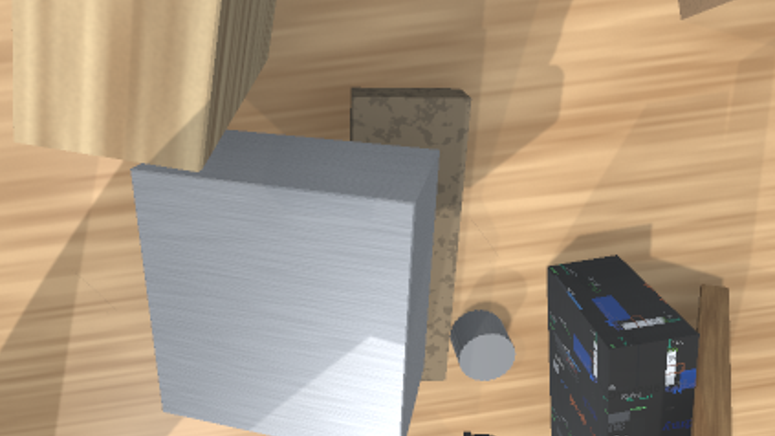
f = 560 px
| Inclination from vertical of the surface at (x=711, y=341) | 0° |
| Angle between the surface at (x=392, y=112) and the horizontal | 0° |
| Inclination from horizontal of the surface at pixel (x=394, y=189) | 90° |
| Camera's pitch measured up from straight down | 25° |
